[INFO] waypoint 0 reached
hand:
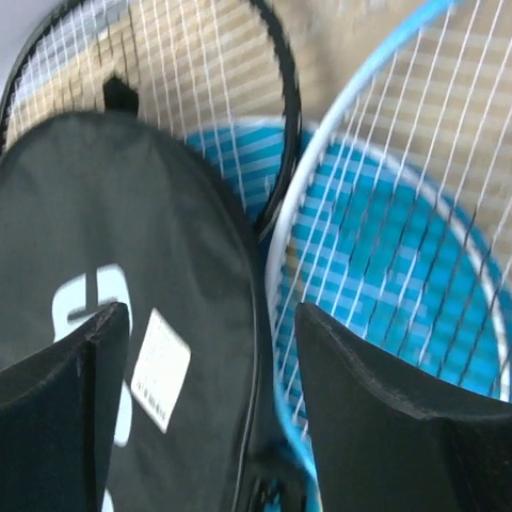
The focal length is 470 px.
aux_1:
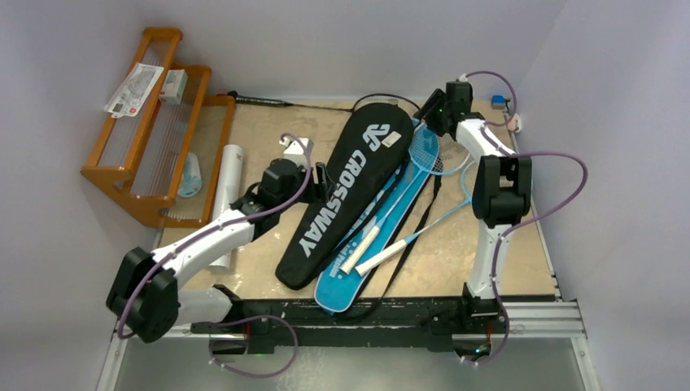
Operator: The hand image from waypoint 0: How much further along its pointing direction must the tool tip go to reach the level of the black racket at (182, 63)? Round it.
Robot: Close to 16 cm.
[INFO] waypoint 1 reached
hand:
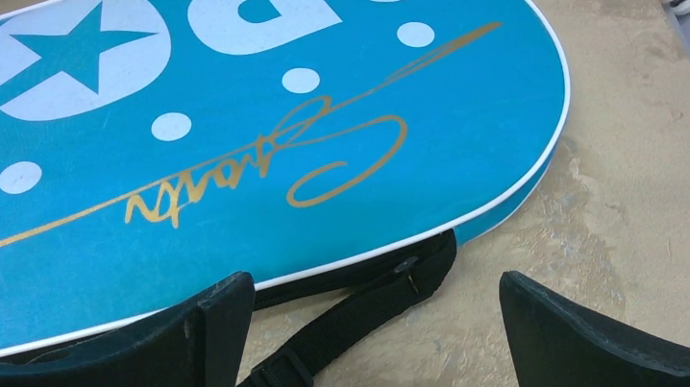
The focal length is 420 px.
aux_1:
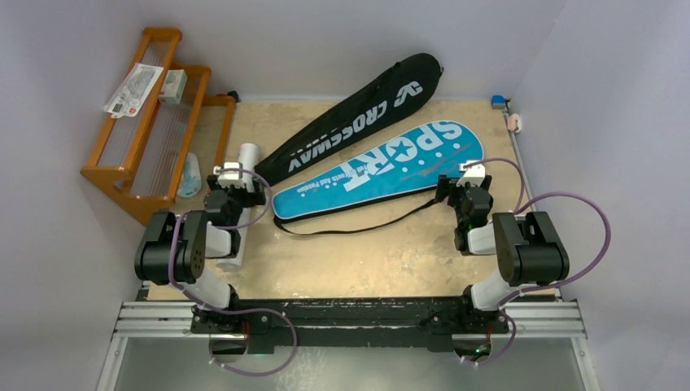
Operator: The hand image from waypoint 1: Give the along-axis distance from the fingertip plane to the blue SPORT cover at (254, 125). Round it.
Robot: It's 8 cm.
